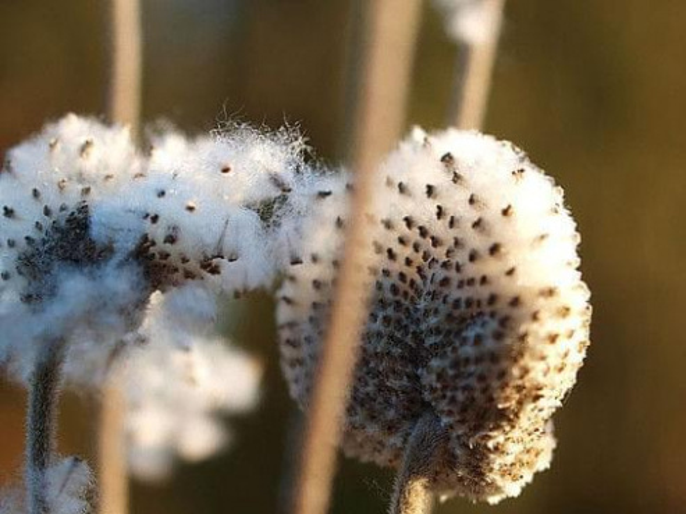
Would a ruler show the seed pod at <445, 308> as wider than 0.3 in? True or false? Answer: True
